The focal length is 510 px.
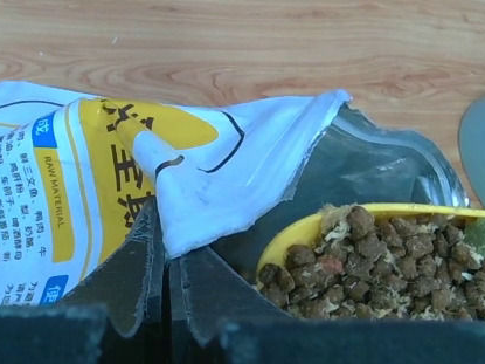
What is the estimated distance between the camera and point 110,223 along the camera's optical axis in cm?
16.0

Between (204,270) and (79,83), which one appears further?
(79,83)

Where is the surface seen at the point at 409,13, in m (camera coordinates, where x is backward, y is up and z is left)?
(-0.541, 0.175, -0.171)

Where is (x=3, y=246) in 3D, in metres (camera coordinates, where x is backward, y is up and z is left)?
(-0.162, -0.022, 0.081)

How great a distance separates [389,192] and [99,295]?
0.426 ft

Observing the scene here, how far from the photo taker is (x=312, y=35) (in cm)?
49.5

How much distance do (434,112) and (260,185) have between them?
0.417 meters

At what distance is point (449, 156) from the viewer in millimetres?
509

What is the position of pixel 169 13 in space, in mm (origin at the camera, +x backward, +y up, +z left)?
(-451, 154, 68)

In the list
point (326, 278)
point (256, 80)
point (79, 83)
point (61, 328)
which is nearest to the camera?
point (61, 328)

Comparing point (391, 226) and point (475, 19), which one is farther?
point (475, 19)

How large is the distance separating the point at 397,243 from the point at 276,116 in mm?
58

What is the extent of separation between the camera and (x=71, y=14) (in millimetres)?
420

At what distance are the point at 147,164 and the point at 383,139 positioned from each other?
0.292 feet

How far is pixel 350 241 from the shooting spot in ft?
0.571

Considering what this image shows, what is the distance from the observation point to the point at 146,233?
121 millimetres

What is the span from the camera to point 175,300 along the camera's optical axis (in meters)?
0.085

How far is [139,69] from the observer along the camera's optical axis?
42.8cm

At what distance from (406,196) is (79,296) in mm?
138

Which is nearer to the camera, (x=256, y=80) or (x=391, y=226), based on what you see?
(x=391, y=226)

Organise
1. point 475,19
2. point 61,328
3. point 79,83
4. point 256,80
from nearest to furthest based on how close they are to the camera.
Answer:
point 61,328 < point 79,83 < point 256,80 < point 475,19

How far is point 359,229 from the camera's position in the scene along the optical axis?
0.560 ft

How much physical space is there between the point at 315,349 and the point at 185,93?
414 millimetres
